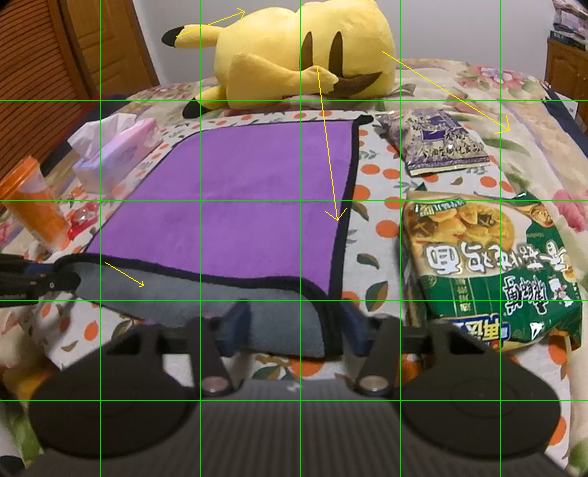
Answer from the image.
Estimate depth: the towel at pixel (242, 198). The towel at pixel (242, 198) sits about 27.5 cm away.
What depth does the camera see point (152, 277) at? Roughly 20.1 cm from the viewpoint.
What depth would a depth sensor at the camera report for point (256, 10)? Roughly 113.1 cm from the viewpoint.
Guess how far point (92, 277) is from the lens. I'd say 20.5 cm.
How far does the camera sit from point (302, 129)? Its depth is about 37.1 cm.
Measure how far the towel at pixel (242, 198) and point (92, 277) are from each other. It comes to 17.6 cm.
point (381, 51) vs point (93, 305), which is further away Point (381, 51) is further.
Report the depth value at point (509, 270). Around 13.2 cm.
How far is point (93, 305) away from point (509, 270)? Just about 34.8 cm.
